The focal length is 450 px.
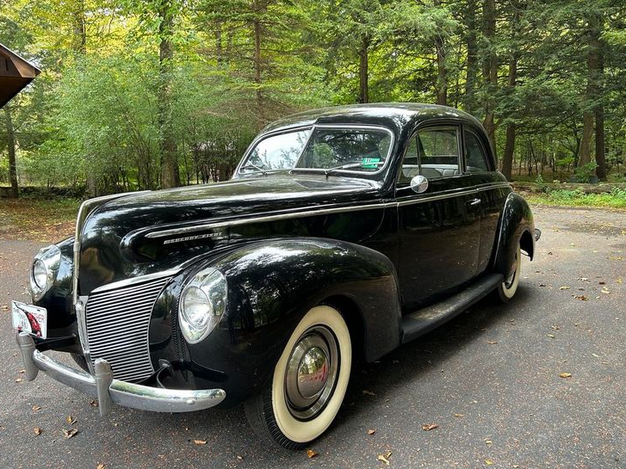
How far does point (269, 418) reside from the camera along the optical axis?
2154mm

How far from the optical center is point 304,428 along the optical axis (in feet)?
7.55

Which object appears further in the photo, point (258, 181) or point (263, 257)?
point (258, 181)

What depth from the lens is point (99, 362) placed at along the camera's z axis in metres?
1.94

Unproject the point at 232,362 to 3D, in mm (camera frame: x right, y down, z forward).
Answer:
(-355, 561, 1948)

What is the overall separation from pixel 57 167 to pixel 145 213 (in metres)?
13.2

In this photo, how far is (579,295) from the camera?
4783 mm

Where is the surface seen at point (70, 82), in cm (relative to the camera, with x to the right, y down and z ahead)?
(-627, -393, 1140)

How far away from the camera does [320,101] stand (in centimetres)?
1235

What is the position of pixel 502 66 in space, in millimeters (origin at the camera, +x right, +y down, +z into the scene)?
(7360, -6531, 17562)

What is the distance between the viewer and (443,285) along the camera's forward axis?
11.8ft

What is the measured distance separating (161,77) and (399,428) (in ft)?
36.8

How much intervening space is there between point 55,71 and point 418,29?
13.8 meters

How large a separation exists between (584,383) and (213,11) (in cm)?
1101

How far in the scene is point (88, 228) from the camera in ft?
7.34

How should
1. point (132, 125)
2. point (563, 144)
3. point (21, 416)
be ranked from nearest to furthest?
point (21, 416), point (132, 125), point (563, 144)

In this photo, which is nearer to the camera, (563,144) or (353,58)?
(353,58)

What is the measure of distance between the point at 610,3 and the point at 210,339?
16.1 metres

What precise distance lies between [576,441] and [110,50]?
1697cm

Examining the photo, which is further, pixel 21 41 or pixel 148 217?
pixel 21 41

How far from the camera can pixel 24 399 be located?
2859mm

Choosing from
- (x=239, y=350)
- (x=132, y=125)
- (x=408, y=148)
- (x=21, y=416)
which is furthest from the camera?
(x=132, y=125)

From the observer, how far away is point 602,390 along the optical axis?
2850mm
